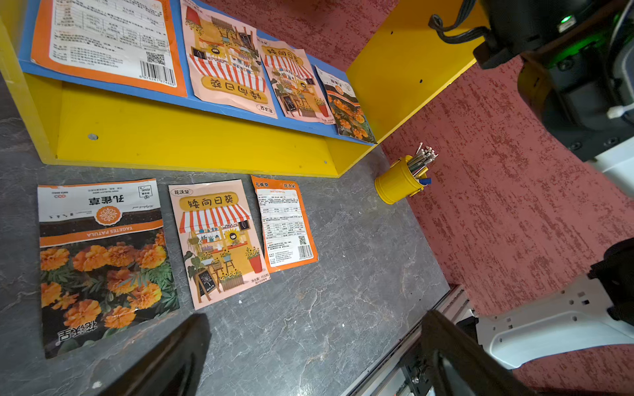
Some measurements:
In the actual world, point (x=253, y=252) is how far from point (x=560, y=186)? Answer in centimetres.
Approximately 73.1 centimetres

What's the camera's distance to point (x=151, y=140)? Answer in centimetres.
Approximately 34.1 centimetres

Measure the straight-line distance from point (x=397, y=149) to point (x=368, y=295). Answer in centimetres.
Approximately 55.5 centimetres

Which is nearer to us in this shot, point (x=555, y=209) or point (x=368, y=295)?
Point (x=368, y=295)

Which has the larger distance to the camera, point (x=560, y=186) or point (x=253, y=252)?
Point (x=560, y=186)

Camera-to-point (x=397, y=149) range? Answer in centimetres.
Approximately 84.3 centimetres

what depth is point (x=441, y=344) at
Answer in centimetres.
Approximately 8.1 centimetres

